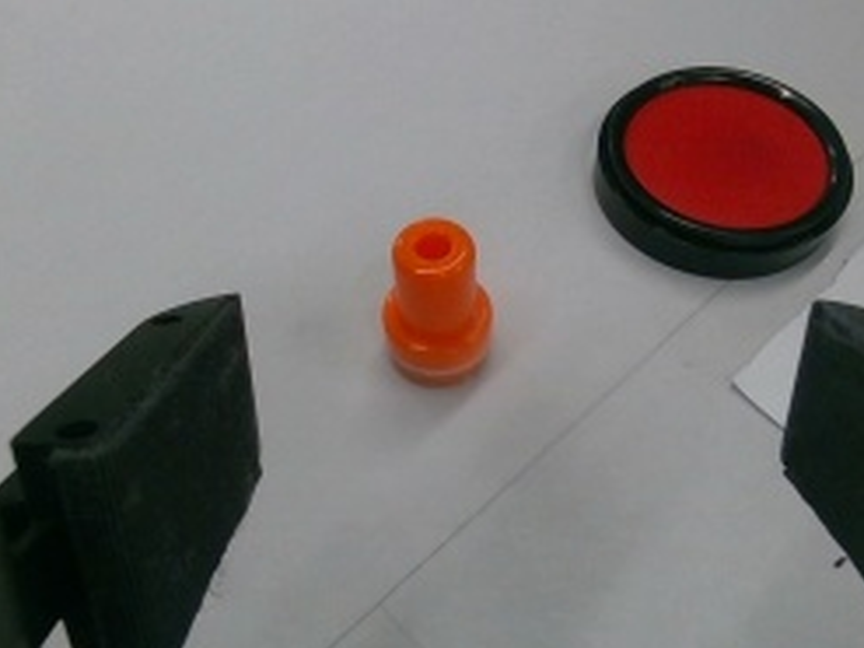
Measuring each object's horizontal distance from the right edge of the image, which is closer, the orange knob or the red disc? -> the red disc
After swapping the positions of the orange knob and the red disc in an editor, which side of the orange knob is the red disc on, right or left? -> left
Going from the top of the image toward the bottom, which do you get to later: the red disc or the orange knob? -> the orange knob
